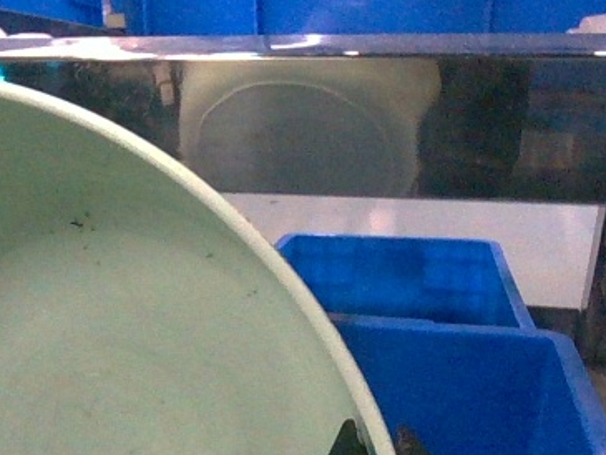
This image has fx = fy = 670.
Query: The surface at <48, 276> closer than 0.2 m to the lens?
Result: yep
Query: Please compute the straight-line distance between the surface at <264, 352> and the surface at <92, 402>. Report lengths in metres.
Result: 0.036 m
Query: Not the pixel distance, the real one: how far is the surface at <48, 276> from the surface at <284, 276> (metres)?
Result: 0.052 m
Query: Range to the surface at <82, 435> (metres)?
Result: 0.115 m
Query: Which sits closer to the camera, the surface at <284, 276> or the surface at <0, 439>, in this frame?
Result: the surface at <284, 276>
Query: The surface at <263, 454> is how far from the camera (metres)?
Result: 0.104 m
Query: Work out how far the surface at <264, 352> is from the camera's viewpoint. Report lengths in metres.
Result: 0.100 m
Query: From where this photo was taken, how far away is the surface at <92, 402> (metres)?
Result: 0.115 m
